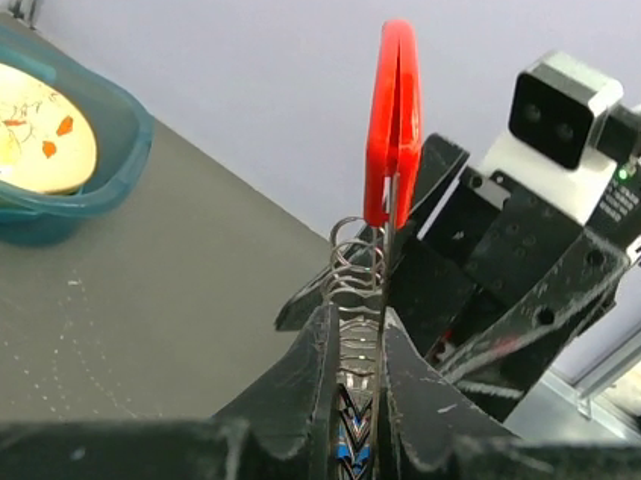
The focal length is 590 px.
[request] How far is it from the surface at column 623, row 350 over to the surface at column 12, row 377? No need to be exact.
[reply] 763 mm.
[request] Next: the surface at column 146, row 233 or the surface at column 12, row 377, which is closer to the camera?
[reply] The surface at column 12, row 377.
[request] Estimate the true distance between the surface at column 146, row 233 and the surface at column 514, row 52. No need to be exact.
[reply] 480 mm.
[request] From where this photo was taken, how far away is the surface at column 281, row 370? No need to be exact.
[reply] 102 mm.
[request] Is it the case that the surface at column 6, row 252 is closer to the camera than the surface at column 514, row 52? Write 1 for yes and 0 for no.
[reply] 1
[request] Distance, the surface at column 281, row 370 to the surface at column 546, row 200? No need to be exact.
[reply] 201 mm.
